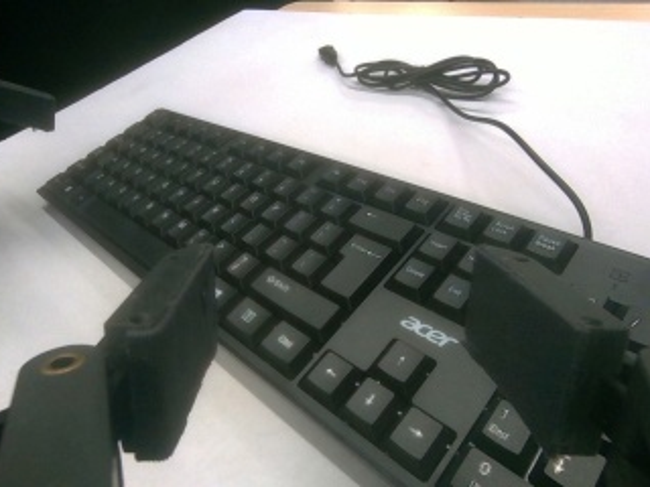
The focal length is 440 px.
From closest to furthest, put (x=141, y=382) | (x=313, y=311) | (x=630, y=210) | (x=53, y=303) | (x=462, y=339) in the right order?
(x=141, y=382)
(x=462, y=339)
(x=313, y=311)
(x=630, y=210)
(x=53, y=303)

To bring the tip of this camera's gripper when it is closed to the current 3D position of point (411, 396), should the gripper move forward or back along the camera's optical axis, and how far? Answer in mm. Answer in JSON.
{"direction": "forward", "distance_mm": 43}

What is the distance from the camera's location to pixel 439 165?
27.4 cm

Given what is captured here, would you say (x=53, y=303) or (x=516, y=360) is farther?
(x=53, y=303)

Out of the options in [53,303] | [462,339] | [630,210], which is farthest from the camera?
[53,303]

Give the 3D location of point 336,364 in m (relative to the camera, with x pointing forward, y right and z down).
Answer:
(0.168, 0.004, 0.046)

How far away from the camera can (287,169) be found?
0.270 meters

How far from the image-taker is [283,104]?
1.241 ft

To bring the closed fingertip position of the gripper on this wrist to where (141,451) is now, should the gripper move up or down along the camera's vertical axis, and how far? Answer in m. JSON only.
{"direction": "down", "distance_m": 0.026}

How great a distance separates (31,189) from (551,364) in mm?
415

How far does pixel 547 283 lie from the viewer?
0.271ft

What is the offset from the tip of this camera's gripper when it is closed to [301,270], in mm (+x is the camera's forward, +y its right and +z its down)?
(90, -14, 4)

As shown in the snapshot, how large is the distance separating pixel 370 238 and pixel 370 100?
0.583ft

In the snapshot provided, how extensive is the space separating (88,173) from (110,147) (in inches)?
1.38

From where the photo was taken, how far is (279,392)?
0.184 m

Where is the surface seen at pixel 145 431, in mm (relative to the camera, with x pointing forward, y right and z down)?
(70, -29, 31)

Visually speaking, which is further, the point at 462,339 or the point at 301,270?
the point at 301,270

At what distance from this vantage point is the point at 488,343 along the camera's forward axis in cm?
9.2

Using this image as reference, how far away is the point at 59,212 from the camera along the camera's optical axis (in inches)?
12.93

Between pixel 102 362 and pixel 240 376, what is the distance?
0.134 metres

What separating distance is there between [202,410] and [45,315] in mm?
130

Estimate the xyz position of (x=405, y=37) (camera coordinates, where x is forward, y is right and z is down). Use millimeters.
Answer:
(433, 77, -200)

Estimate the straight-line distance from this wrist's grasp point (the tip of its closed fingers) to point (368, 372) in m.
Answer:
0.066

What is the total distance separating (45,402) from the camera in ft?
0.185

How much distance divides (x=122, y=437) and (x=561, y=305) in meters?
0.075

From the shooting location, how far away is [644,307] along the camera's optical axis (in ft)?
0.520

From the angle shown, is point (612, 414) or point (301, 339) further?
point (301, 339)
